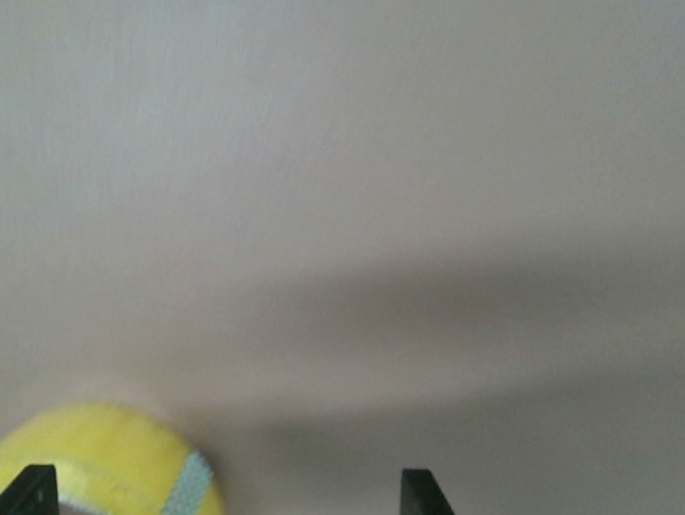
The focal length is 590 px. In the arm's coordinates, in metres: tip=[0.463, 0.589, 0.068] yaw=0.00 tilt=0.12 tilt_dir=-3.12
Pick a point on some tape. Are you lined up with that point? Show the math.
Tape: pixel (127, 470)
Spot straight below the gripper: (269, 392)
Gap right in the image ~ -0.046 m
Gap up in the image ~ -0.016 m
Image right, in the arm's axes = (cos(yaw), sin(yaw)) = (cos(0.00), sin(0.00)) = (1.000, 0.000)
Image up, in the arm's axes = (-sin(yaw), cos(yaw)) = (0.000, 1.000)
Move = gap right * image right + gap up * image up = -0.046 * (1.000, 0.000) + (-0.016) * (0.000, 1.000) = (-0.046, -0.016) m
New position = tip + move = (0.463, 0.589) + (-0.046, -0.016) = (0.417, 0.573) m
Distance to move = sqrt((-0.046)**2 + (-0.016)**2) = 0.049 m
Lined up (within 0.02 m)? 0.049 >= 0.02, so no
